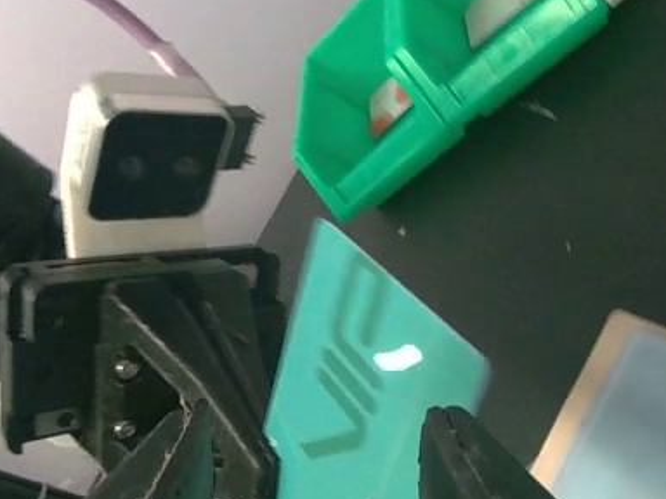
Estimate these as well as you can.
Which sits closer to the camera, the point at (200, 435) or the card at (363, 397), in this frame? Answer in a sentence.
Looking at the point at (200, 435) and the card at (363, 397), the camera sits closer to the point at (200, 435).

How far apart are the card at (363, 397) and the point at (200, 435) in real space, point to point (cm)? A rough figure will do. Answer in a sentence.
Measured in 3D, the distance from the card at (363, 397) to the point at (200, 435) is 6 centimeters.

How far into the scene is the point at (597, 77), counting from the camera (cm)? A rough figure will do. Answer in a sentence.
From where the picture was taken, the point at (597, 77) is about 41 centimeters away.

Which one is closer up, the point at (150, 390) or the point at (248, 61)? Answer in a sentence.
Depth-wise, of the point at (150, 390) and the point at (248, 61), the nearer is the point at (150, 390).

